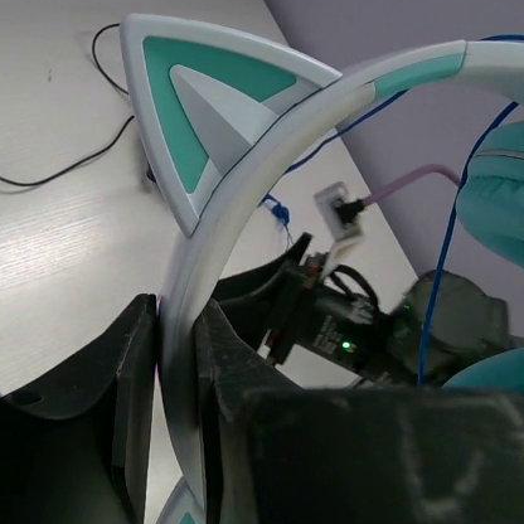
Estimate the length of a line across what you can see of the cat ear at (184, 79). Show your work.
Real span ≈ 4.0 cm
Opposite edges: (123, 22), (253, 144)
Span in the image = √((253 - 123)² + (144 - 22)²) = 178 px
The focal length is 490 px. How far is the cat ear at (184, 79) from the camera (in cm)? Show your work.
Depth = focal length × real span / span in the image = 490 × 4.0 / 178 = 11.0 cm
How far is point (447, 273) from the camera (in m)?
0.338
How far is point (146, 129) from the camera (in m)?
0.114
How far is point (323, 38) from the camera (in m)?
0.814
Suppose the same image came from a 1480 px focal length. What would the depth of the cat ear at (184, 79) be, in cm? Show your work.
Depth = focal length × real span / span in the image = 1480 × 4.0 / 178 = 33.3 cm
